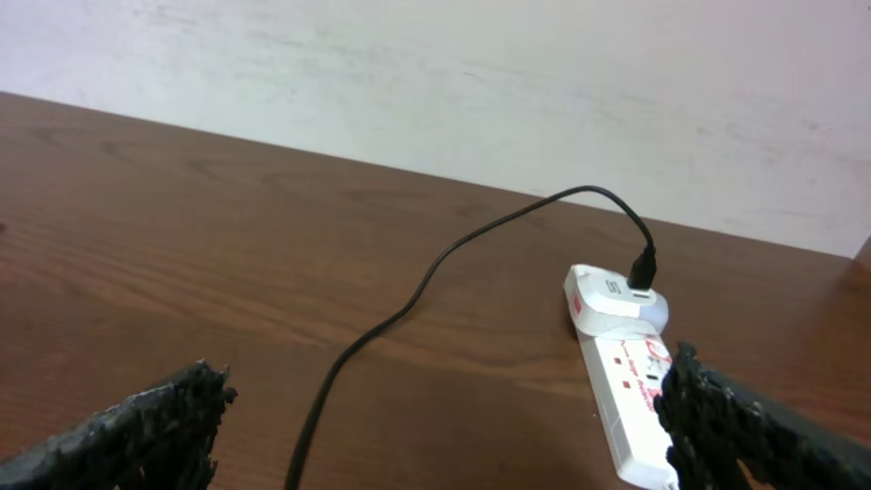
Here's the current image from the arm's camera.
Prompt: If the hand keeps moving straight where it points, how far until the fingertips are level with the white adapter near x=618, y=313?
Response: around 20.5 centimetres

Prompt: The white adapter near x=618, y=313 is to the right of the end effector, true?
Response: yep

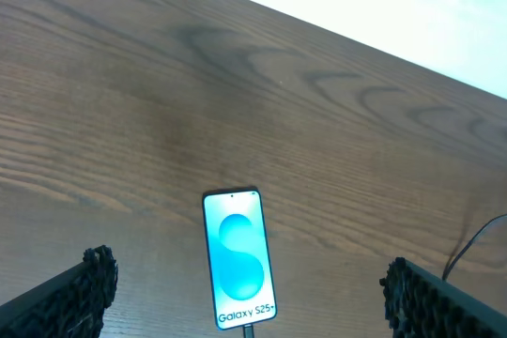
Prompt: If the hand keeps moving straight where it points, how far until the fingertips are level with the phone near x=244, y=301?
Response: around 18.2 centimetres

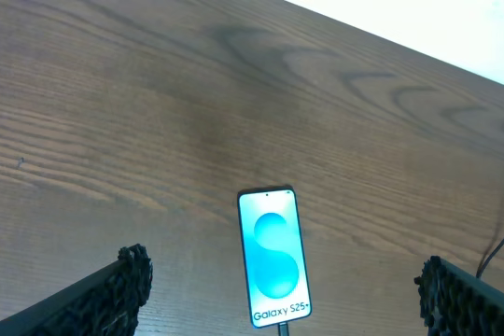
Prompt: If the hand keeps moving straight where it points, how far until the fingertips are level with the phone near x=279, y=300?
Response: around 18.3 centimetres

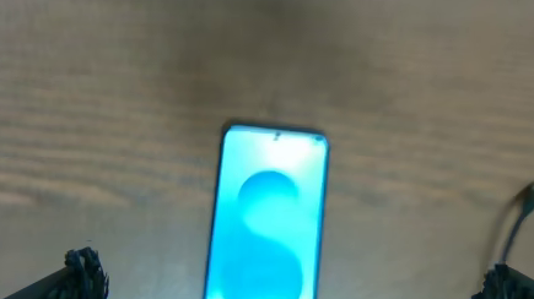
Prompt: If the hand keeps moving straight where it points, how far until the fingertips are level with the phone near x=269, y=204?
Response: around 15.6 centimetres

